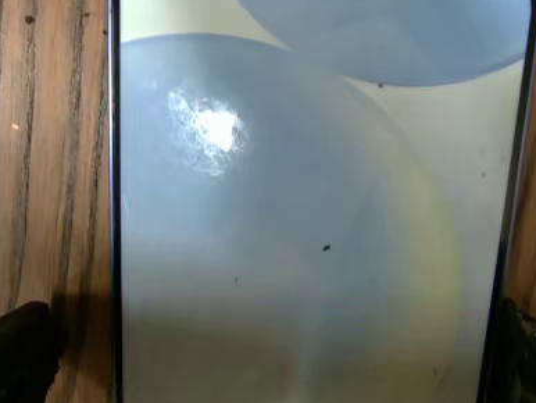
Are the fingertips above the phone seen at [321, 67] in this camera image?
No.
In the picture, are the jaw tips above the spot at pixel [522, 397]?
Yes.
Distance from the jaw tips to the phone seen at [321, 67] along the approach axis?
I'd say 1.5 centimeters.
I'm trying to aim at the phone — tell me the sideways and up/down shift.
The offset is 0.9 centimeters right and 5.2 centimeters up.
